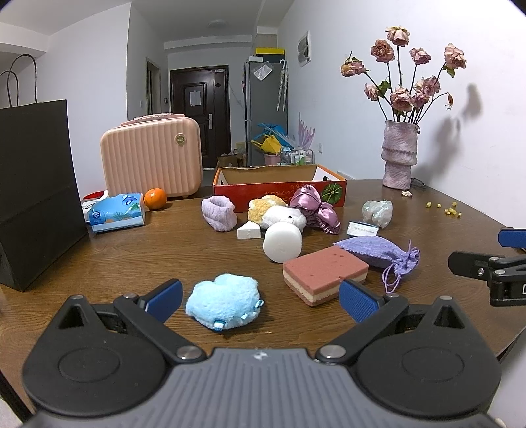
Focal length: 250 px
Prompt: Assess: is the white cylinder too wide for a finger spread of 3 cm? Answer yes or no.
Response: yes

Prompt: To get the white cylinder over to the box at 254,186, would it have to move closer to the camera or farther from the camera?
Response: farther

